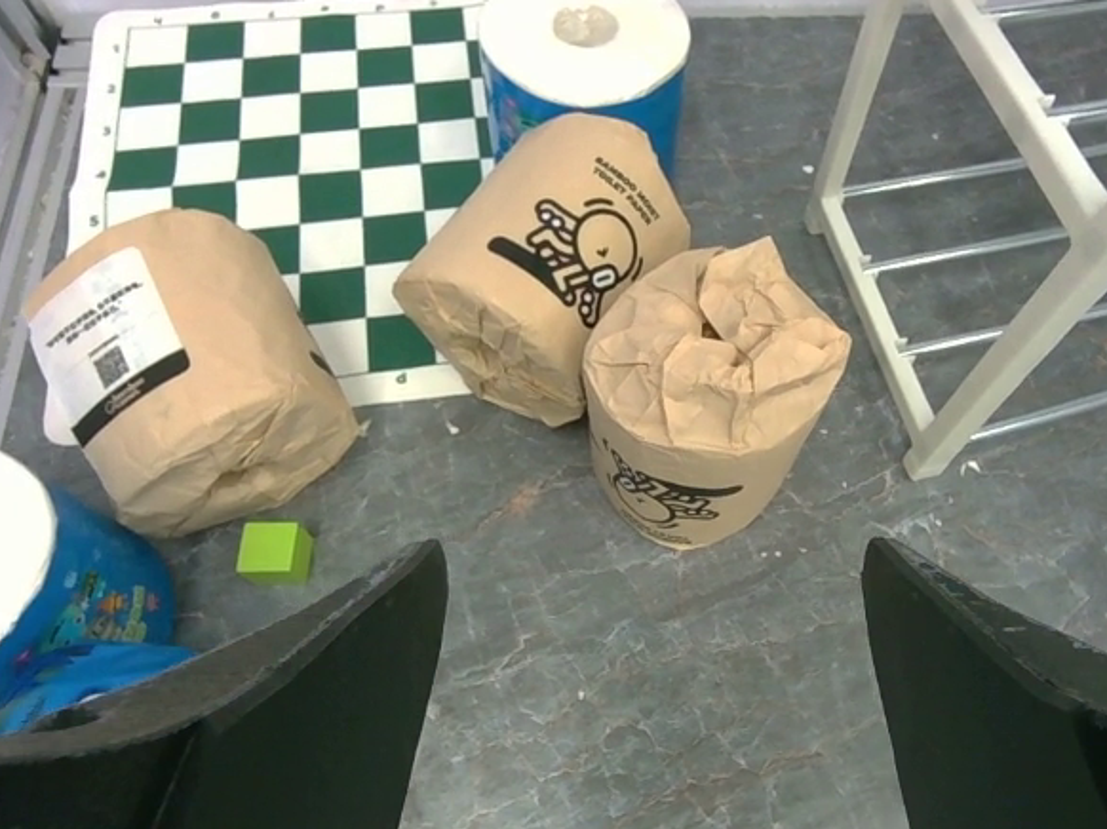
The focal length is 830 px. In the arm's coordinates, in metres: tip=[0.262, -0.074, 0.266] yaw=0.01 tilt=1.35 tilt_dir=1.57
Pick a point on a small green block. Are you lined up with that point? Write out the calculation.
Small green block: at (274, 546)
Going straight down, the gripper lands at: (631, 750)
Error right in the picture ≈ -0.169 m
Error up in the picture ≈ 0.087 m
Picture right, in the arm's axes = (cos(yaw), sin(yaw)) = (cos(0.01), sin(0.01)) = (1.000, 0.010)
Picture up, in the arm's axes = (-sin(yaw), cos(yaw)) = (-0.010, 1.000)
Move = error right × picture right + error up × picture up = -0.169 × (1.000, 0.010) + 0.087 × (-0.010, 1.000) = (-0.170, 0.085) m
New position = tip + move = (0.262, -0.074) + (-0.170, 0.085) = (0.092, 0.011) m
Distance to move = √((-0.170)² + 0.085²) = 0.190 m
Lined up (within 0.02 m)? 0.190 ≥ 0.02, so no
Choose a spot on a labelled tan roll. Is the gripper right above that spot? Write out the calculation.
Labelled tan roll: at (571, 223)
Going straight down, the gripper lands at: (631, 750)
Error right in the picture ≈ -0.032 m
Error up in the picture ≈ 0.213 m
Picture right, in the arm's axes = (cos(yaw), sin(yaw)) = (cos(0.01), sin(0.01)) = (1.000, 0.010)
Picture up, in the arm's axes = (-sin(yaw), cos(yaw)) = (-0.010, 1.000)
Move = error right × picture right + error up × picture up = -0.032 × (1.000, 0.010) + 0.213 × (-0.010, 1.000) = (-0.034, 0.213) m
New position = tip + move = (0.262, -0.074) + (-0.034, 0.213) = (0.228, 0.139) m
Distance to move = √((-0.034)² + 0.213²) = 0.216 m
Lined up (within 0.02 m)? 0.216 ≥ 0.02, so no
